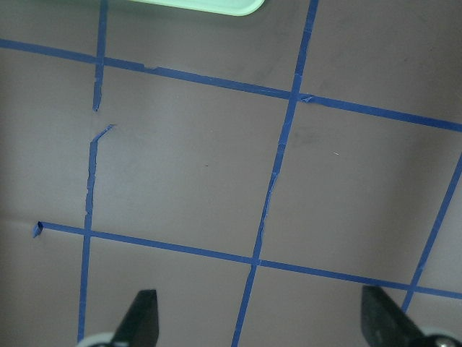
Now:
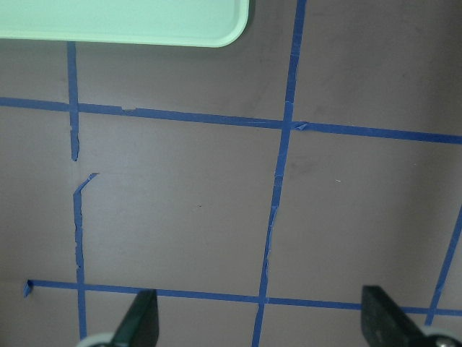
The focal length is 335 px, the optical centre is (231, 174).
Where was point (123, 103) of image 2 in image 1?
[145, 61]
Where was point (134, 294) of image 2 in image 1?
[136, 245]
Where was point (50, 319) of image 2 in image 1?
[54, 262]
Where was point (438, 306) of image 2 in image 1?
[418, 284]
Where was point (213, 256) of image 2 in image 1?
[213, 215]
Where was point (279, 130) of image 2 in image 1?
[287, 100]
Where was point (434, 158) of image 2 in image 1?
[426, 141]
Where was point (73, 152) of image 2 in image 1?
[94, 103]
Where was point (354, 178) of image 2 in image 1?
[351, 153]
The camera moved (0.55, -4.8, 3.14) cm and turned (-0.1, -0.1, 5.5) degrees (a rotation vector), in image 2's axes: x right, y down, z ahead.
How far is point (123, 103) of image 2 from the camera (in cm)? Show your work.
Same point in image 1: (145, 61)
Lens distortion: small
Without the rotation = (145, 61) rotated by (0.1, 0.1, -5.5) degrees = (135, 69)
Shift in y = 69 − 103 = -34 px
Pixels from centre = 69 − 174 = -105 px
Depth = (focal length × move down − pixels from centre × move ahead) / shift = (335 × (-4.8) − (-105) × 3.14) / (-34) = (-1608 − (-329.7)) / (-34) = -1278.3 / (-34) = 37.6 cm
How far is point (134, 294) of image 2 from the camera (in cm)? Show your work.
Same point in image 1: (136, 245)
Lens distortion: small
Without the rotation = (136, 245) rotated by (0.1, 0.1, -5.5) degrees = (144, 253)
Shift in y = 253 − 294 = -41 px
Pixels from centre = 253 − 174 = 79 px
Depth = (focal length × move down − pixels from centre × move ahead) / shift = (335 × (-4.8) − 79 × 3.14) / (-41) = (-1608 − 248.06) / (-41) = -1856.06 / (-41) = 45.3 cm
